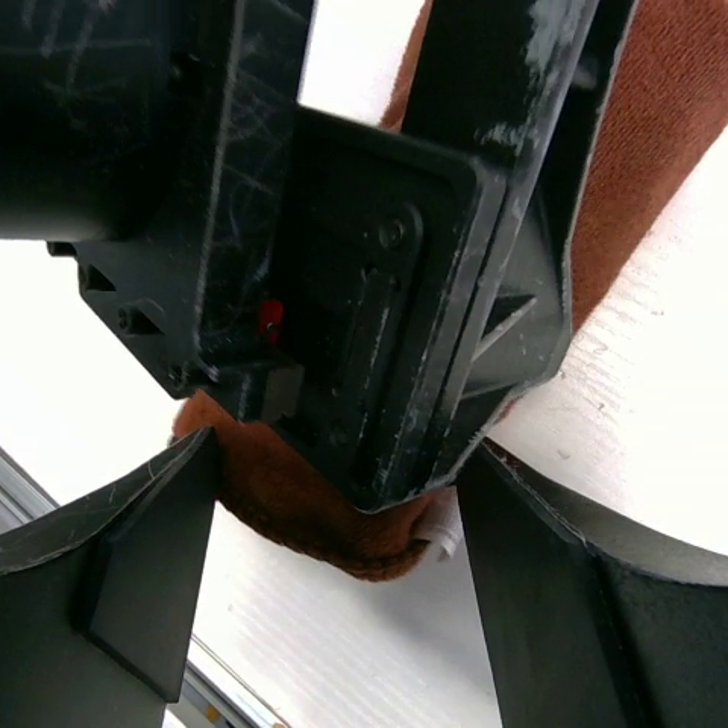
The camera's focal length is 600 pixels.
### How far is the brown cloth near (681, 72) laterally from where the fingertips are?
Roughly 76 millimetres right for the brown cloth near (681, 72).

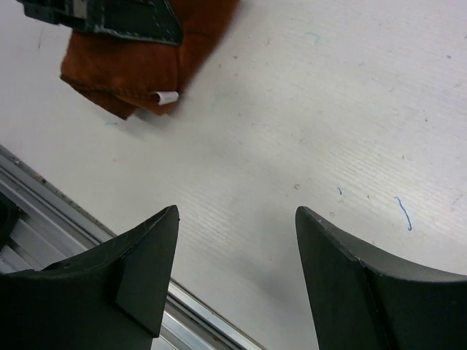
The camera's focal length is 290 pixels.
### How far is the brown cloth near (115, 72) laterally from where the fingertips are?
Roughly 85 millimetres left for the brown cloth near (115, 72).

